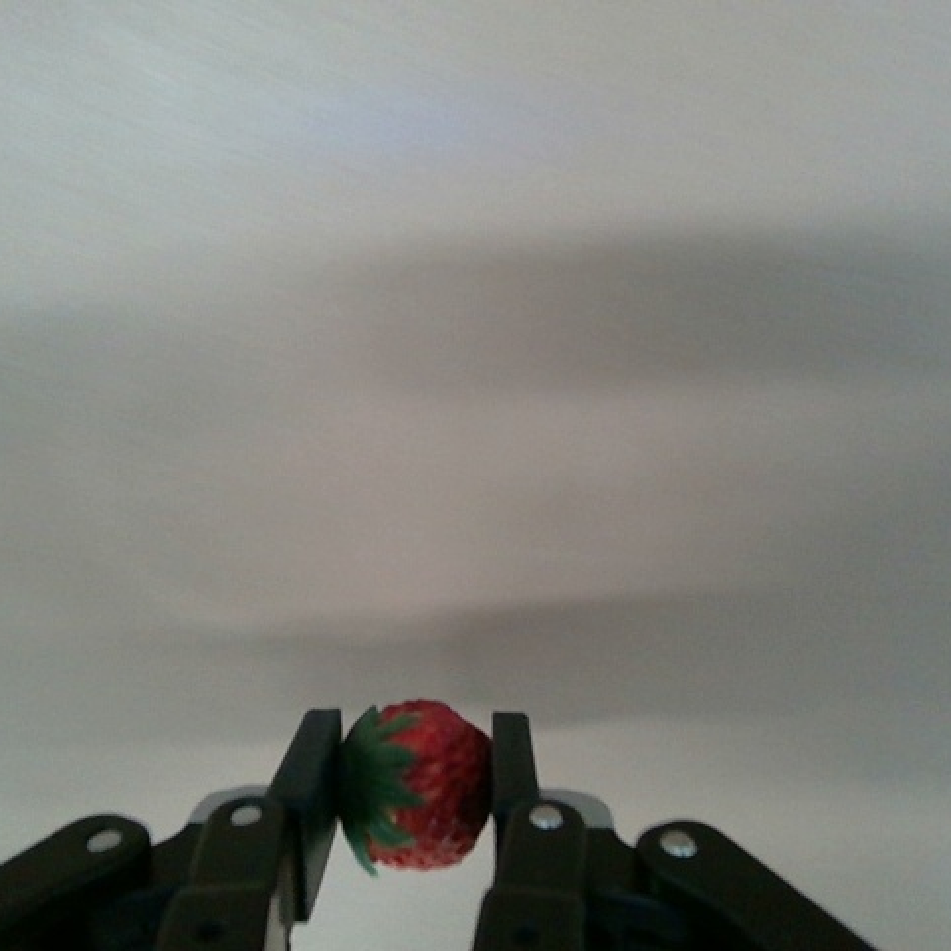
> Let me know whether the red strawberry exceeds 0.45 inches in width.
Yes.
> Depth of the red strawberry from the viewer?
Around 5.1 inches.
